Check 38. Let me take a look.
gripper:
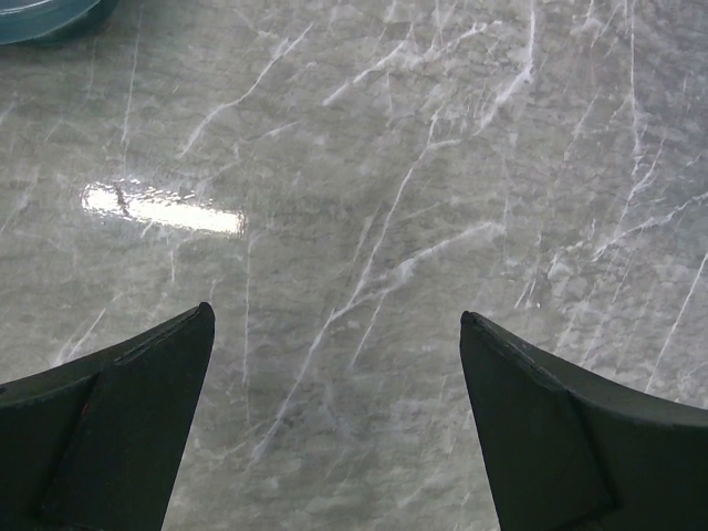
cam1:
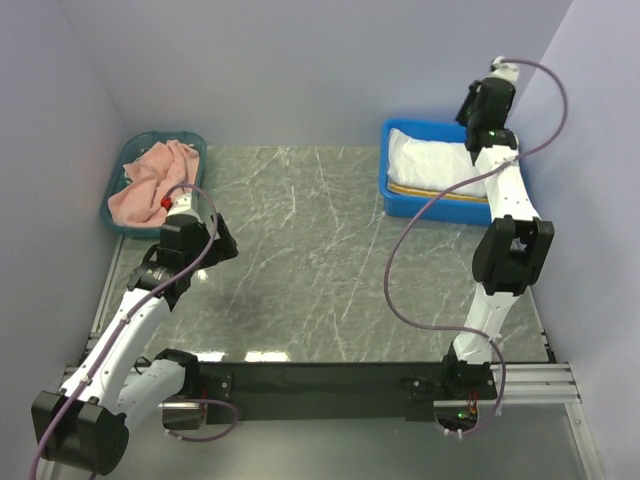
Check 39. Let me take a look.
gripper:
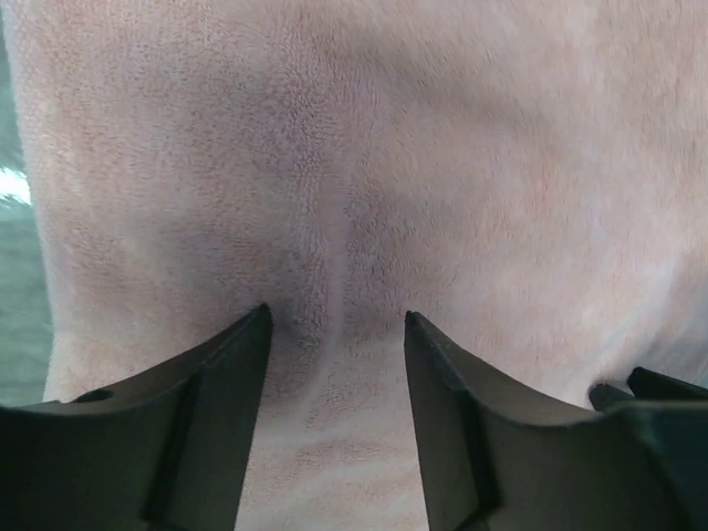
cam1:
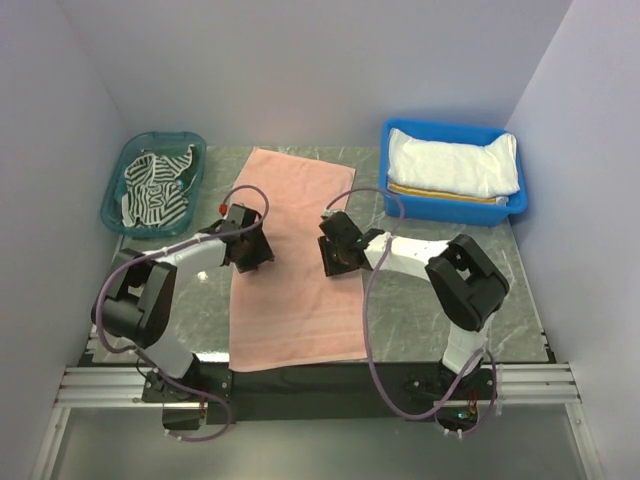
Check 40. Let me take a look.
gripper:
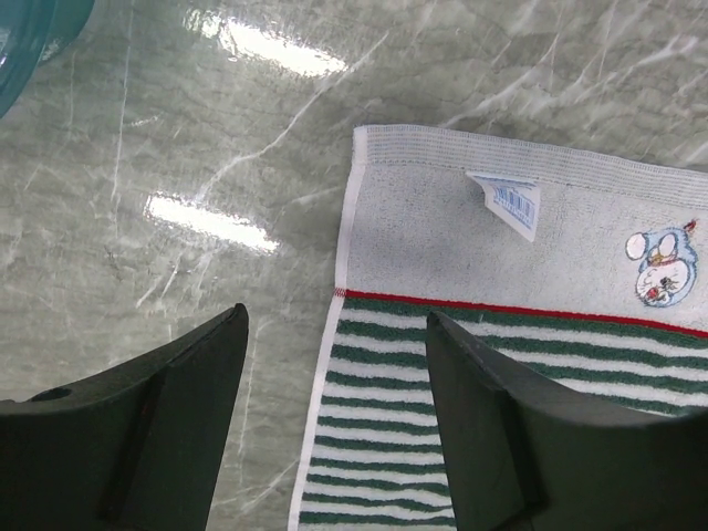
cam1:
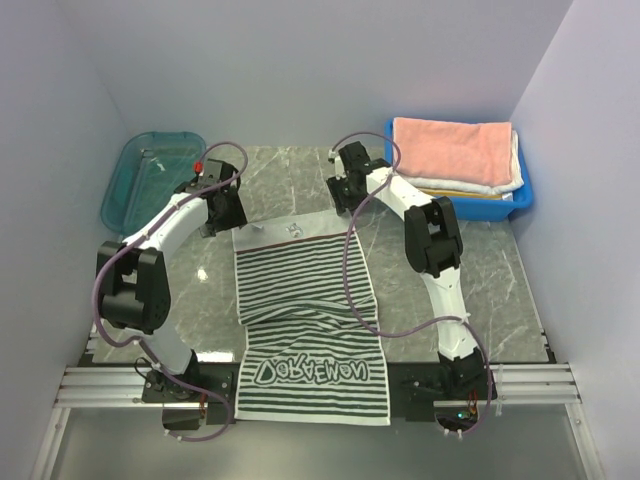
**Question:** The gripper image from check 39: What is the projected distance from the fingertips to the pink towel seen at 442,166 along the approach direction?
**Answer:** Around 0.037 metres

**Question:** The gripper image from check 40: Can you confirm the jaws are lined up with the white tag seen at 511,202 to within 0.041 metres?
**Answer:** No

